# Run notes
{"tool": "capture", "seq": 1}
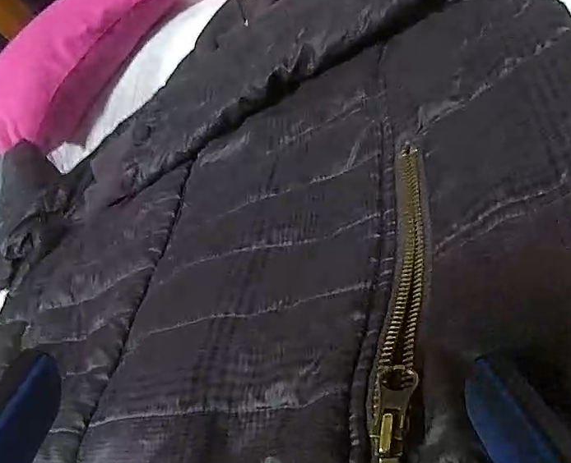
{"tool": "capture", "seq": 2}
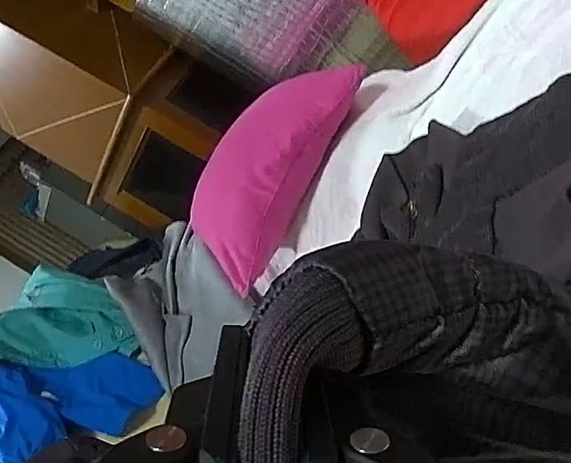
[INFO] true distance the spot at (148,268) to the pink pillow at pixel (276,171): 599 millimeters
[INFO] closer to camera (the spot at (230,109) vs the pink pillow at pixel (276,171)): The pink pillow at pixel (276,171)
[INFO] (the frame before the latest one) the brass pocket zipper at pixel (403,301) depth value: 150 millimeters
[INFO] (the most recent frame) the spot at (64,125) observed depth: 1206 millimeters
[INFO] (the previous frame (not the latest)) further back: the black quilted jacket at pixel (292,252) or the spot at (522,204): The black quilted jacket at pixel (292,252)
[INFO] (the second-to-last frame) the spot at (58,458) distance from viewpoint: 208 millimeters
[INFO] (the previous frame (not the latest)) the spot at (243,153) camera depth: 294 millimeters
